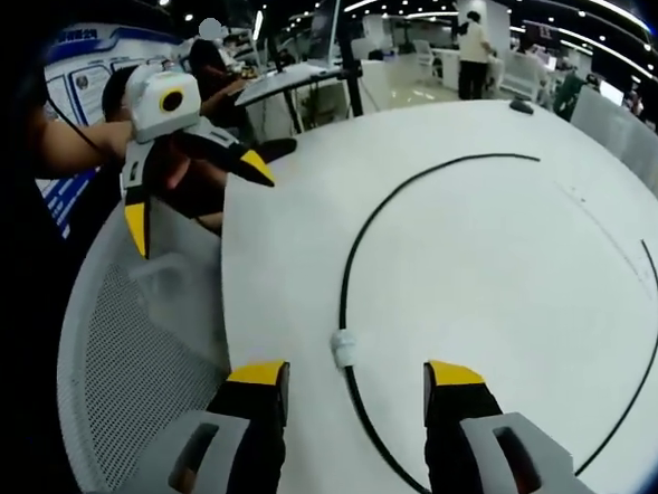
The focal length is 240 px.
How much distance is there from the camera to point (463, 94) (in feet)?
8.38

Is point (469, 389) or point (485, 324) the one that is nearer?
point (469, 389)

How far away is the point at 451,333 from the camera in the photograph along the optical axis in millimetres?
186

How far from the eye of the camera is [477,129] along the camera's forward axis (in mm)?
433

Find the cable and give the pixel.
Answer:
[353, 250]

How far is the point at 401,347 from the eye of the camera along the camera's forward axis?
0.627ft

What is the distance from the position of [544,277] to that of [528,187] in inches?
7.35

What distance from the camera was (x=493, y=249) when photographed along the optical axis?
230 millimetres

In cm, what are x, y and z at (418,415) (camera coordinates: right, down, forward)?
(7.0, 13.8, 14.8)

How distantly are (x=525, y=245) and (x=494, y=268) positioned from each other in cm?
6.8

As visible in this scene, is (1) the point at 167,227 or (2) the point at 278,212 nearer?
(1) the point at 167,227

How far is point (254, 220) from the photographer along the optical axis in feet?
1.16

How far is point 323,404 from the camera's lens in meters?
0.17

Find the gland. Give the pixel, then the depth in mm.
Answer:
[344,347], 199 mm

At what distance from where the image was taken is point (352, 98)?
0.64 meters

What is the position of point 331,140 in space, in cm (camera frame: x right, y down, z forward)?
(0.2, -23.6, 48.7)

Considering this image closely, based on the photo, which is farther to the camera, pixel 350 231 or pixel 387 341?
pixel 350 231

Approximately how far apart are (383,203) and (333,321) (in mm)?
171

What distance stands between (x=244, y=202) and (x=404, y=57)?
5.66 m
